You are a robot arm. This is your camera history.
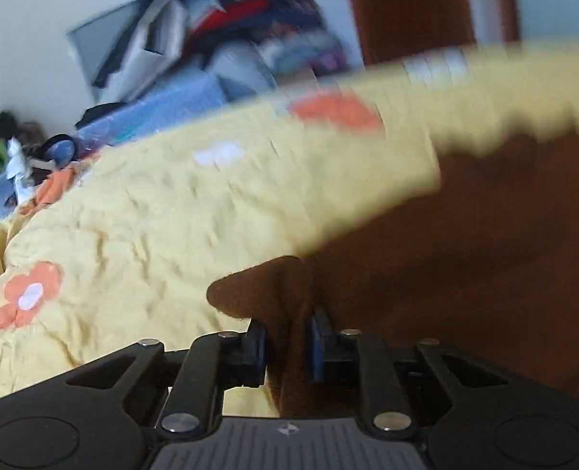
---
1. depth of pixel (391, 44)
About 2.03 m from the camera.
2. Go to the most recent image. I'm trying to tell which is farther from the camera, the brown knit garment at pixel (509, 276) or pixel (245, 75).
Pixel (245, 75) is the more distant one.
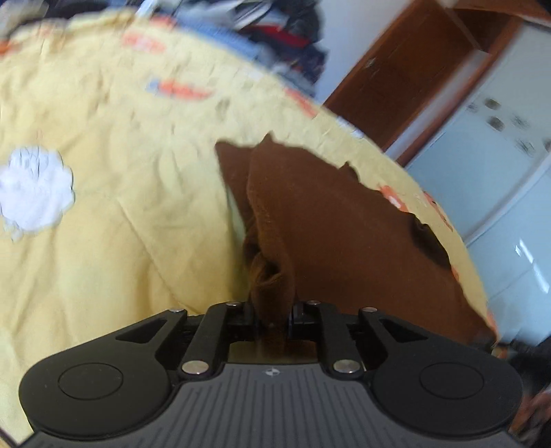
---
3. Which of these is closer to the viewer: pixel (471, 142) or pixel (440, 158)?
pixel (471, 142)
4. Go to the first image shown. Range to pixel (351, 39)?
That's 2.01 m.
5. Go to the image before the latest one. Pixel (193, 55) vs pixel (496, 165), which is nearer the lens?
That would be pixel (496, 165).
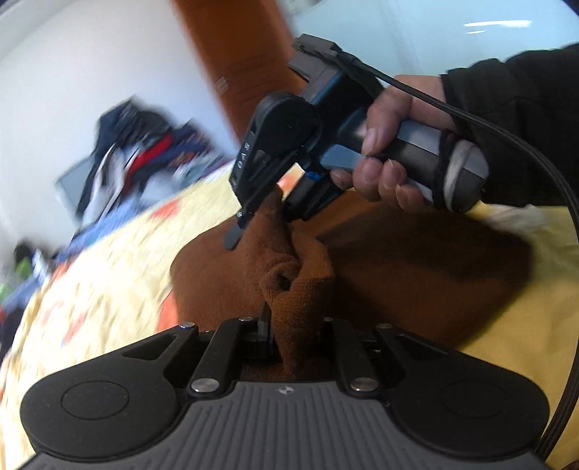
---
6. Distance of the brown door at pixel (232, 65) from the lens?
Roughly 2.10 m from the viewpoint.
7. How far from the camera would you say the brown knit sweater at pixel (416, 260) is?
It's 0.19 m away.
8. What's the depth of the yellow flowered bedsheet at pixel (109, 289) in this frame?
Roughly 0.39 m from the viewpoint.
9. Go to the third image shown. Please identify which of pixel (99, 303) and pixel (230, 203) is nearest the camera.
Pixel (99, 303), by the look of it.
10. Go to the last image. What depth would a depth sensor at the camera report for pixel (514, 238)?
0.17 m, roughly.
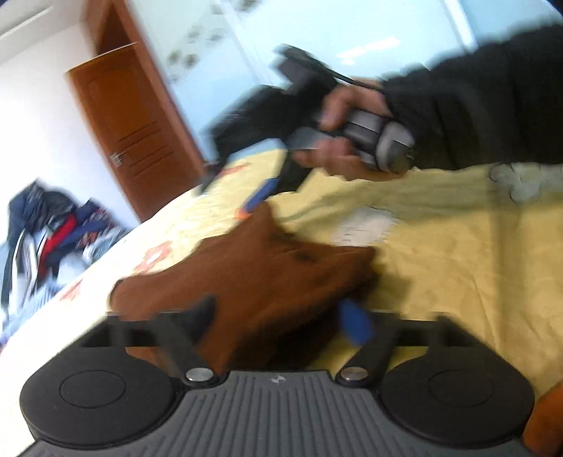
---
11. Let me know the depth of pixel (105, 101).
It's about 1.91 m away.
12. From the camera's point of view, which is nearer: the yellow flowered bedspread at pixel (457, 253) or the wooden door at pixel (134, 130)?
Looks like the yellow flowered bedspread.
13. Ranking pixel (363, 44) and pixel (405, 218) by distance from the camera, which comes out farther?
I'd go with pixel (363, 44).
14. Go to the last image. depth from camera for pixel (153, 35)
Somewhere near 1.15 m.
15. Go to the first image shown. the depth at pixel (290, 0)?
1.62 m, roughly.
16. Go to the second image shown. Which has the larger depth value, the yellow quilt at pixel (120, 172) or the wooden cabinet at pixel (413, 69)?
I'd go with the wooden cabinet.
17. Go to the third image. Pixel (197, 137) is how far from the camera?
Estimated at 2.04 m.
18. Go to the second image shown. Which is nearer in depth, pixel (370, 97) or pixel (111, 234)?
Should be pixel (111, 234).
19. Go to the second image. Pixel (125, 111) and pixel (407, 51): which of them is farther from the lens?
Pixel (407, 51), I'd say.
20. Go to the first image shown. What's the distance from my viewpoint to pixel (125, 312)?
0.23 m, roughly.
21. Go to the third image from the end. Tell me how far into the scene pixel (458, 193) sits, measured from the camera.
The depth is 1.08 m.
